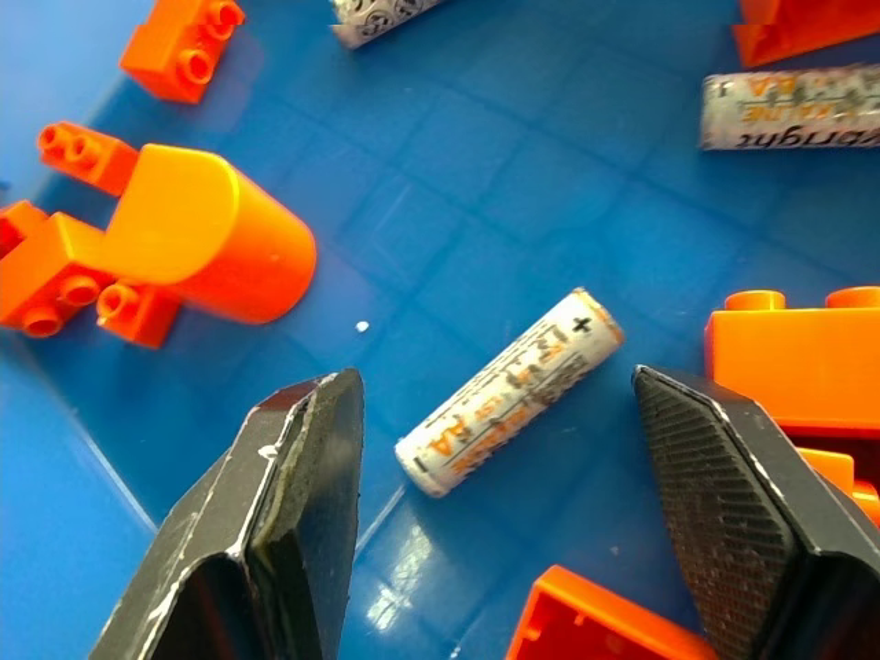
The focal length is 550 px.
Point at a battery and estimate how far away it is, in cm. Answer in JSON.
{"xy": [508, 392], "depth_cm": 10.0}
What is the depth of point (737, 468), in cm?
6.6
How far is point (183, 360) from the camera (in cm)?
13.9
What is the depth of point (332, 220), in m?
0.14
